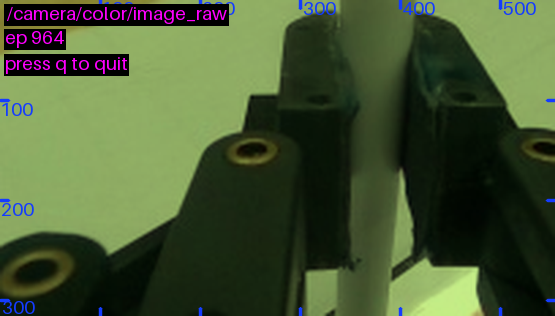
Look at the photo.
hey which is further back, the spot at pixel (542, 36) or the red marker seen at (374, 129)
the spot at pixel (542, 36)

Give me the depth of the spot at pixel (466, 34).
The spot at pixel (466, 34) sits about 10.7 inches away.

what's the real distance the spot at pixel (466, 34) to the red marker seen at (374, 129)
About 7.6 inches, straight-line.

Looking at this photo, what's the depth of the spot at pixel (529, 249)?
Somewhere near 2.7 inches.

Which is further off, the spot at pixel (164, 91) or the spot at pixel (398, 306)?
The spot at pixel (164, 91) is further.

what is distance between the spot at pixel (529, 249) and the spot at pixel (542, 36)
I'd say 9.1 inches.

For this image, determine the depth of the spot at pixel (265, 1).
12.0 inches.

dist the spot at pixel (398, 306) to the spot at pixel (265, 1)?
Close to 7.4 inches.

